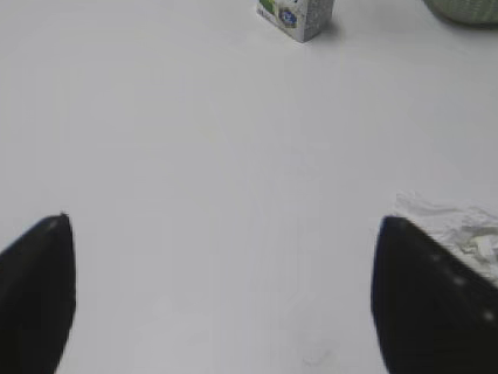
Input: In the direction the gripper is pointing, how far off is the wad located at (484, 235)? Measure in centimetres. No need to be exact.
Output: 22 cm.
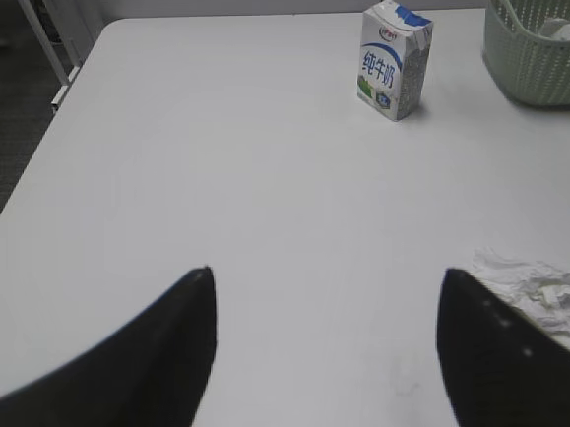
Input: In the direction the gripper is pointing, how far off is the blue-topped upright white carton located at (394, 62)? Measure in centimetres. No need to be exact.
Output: 38 cm.
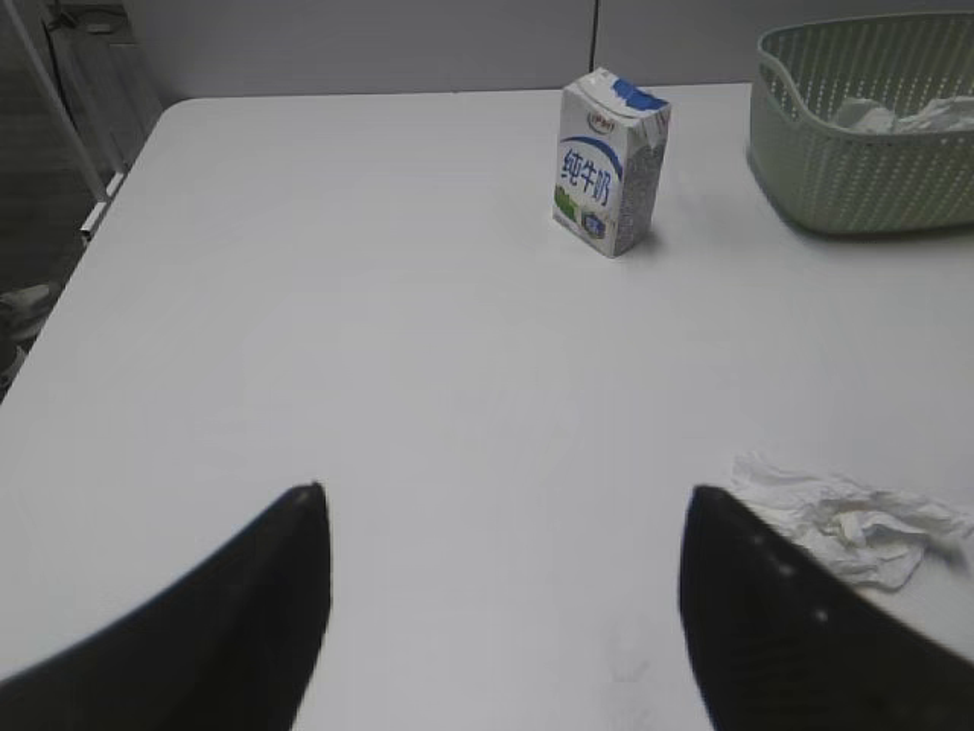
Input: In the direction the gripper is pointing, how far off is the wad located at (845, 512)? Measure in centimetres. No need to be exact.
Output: 21 cm.
